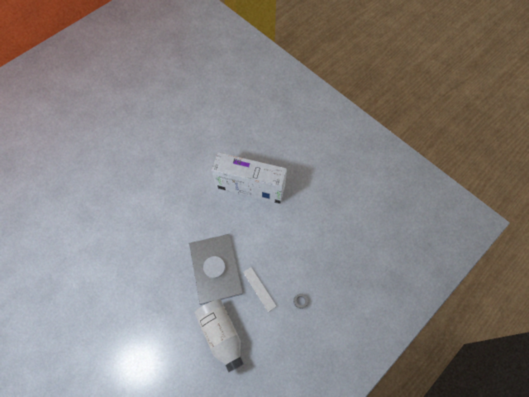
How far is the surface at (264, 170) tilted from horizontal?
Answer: Around 0 degrees.
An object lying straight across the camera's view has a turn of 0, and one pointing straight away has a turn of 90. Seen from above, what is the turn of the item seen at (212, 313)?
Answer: Around 62 degrees.
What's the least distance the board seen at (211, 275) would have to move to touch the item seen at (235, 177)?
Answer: Around 9.4 cm.
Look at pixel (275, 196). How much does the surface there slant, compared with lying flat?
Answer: Around 90 degrees.
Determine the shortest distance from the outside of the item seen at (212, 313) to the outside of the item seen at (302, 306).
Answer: Around 12.0 cm.
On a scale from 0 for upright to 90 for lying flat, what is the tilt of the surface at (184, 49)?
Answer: Around 90 degrees.
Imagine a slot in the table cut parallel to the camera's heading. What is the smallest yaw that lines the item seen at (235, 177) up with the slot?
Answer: Around 75 degrees.
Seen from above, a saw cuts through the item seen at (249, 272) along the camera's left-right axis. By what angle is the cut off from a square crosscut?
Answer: Around 33 degrees.
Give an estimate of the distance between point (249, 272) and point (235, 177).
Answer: Around 18.8 cm.
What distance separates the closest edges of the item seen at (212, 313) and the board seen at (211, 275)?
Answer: Around 0.6 cm.
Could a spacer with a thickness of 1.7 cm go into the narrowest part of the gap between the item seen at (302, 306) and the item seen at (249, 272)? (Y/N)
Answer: Y.
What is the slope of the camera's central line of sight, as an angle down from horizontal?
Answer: Around 66 degrees.
